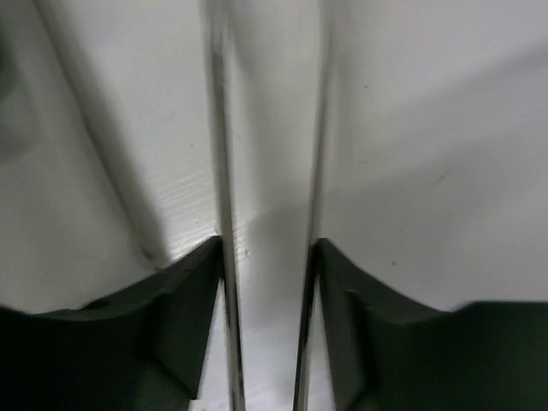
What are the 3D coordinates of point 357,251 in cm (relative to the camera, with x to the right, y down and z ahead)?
(4.0, 2.6, 17.8)

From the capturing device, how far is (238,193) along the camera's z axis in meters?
0.184

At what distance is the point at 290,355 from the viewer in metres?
0.181

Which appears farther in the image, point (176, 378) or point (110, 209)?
point (110, 209)

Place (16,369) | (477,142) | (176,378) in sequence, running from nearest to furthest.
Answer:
(16,369) < (176,378) < (477,142)

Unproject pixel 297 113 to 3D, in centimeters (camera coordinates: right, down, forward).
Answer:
(0.9, -4.8, 18.0)

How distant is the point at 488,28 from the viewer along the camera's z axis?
17.2 centimetres

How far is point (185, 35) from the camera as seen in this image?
0.186 metres

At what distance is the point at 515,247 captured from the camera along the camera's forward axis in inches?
6.71

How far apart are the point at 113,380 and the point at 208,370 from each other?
0.139 metres

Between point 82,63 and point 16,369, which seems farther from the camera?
point 82,63

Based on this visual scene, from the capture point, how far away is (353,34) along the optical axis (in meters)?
0.178

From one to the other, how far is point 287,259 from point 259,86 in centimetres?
9.5

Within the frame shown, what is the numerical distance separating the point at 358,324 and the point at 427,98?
0.146m

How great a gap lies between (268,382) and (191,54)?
18.5 cm

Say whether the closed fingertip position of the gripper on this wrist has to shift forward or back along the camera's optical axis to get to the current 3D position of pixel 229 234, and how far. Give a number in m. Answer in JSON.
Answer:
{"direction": "forward", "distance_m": 0.035}

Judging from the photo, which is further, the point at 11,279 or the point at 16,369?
the point at 11,279

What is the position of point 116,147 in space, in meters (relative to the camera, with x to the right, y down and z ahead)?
(-0.091, -0.031, 0.184)

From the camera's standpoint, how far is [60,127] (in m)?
0.181

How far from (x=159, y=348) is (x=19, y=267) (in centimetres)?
15.9

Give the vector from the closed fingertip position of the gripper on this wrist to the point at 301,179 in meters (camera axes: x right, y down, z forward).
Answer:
(0.017, -0.032, 0.031)

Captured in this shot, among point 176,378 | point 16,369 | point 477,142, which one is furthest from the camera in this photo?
point 477,142

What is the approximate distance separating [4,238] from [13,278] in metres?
0.023

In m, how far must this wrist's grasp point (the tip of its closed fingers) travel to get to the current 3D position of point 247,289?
0.046

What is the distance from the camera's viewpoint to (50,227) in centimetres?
18.2

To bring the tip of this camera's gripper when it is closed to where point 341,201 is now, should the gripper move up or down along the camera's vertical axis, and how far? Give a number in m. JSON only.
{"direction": "up", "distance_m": 0.020}

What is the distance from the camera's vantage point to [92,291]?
179mm
